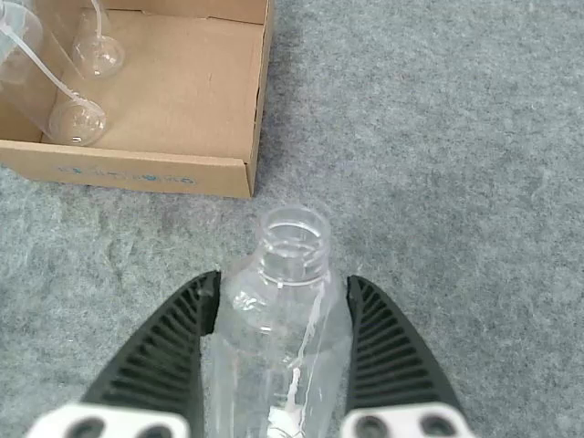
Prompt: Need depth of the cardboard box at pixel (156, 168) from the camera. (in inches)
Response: about 10 inches

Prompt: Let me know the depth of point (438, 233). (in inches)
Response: about 11 inches

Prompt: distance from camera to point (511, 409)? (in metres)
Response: about 0.24 metres

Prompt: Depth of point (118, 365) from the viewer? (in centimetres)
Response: about 9 centimetres

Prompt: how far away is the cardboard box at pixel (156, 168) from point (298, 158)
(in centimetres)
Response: about 10 centimetres

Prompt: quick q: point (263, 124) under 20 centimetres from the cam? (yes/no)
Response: no

